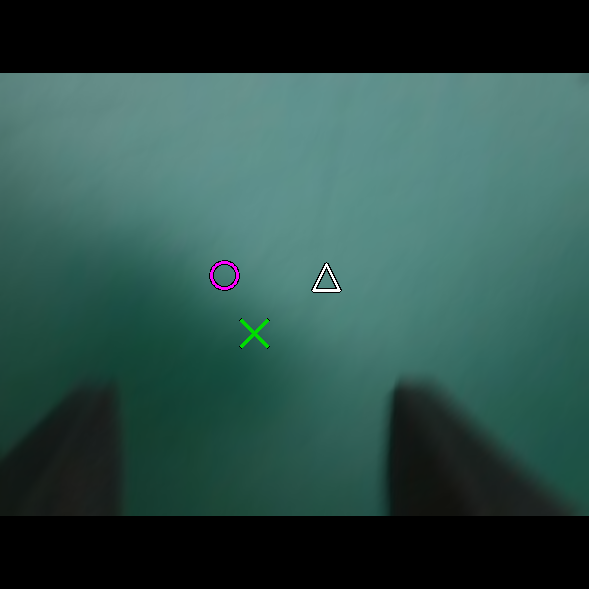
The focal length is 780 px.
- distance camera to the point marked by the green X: 9 inches.
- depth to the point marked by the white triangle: 9 inches.
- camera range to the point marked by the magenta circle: 9 inches.
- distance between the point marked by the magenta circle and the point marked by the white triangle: 1 inch.
